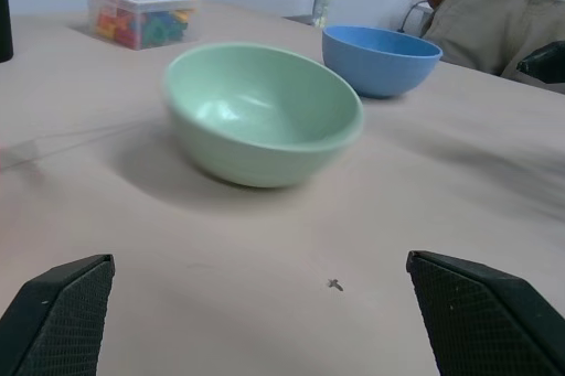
The camera is separated from the green bowl at (262, 115) by 14.0 inches.
The width of the green bowl at (262, 115) is 4.8 inches.
